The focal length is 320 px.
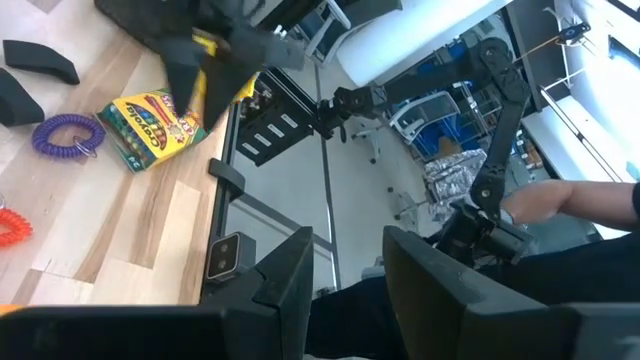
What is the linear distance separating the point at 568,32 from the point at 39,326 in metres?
4.992

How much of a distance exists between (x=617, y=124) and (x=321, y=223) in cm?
370.4

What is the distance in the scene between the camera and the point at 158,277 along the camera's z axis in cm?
30.7

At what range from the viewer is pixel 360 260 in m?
2.544

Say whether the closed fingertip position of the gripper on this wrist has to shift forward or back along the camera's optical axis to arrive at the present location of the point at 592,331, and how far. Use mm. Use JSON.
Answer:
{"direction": "back", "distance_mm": 74}

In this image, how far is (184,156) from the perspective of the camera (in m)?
0.403

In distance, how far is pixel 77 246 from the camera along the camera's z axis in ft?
0.863

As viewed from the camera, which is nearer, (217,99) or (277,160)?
(217,99)

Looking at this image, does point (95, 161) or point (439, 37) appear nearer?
point (95, 161)

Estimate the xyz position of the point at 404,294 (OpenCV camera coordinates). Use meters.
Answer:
(0.022, 0.030, 0.086)

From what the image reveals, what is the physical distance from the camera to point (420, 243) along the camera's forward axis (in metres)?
0.090

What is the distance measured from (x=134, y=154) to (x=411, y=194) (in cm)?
412.8

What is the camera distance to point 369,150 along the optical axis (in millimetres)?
4023

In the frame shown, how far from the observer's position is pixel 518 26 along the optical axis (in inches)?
152.20

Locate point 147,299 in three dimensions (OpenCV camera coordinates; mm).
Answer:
(-157, 105, 289)

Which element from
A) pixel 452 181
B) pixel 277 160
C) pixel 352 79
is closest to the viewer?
pixel 277 160

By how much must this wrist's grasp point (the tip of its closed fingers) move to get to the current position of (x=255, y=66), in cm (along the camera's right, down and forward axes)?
(-6.0, -10.7, 13.3)

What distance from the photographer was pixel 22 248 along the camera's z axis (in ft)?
0.769

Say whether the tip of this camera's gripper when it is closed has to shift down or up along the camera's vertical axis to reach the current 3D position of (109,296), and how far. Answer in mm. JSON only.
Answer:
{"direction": "down", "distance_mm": 75}

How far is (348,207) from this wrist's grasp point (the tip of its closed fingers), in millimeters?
2726

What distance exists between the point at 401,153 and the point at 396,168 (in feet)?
1.633

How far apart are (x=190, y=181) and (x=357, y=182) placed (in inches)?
114.06

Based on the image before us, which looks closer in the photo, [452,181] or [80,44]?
[80,44]

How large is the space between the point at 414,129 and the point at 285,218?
2.323 metres

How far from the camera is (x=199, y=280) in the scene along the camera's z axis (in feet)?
1.118

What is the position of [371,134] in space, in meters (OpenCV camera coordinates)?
(0.625, -0.618, 4.120)

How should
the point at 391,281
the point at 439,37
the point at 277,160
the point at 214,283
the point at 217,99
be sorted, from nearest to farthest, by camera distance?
the point at 391,281
the point at 217,99
the point at 214,283
the point at 277,160
the point at 439,37
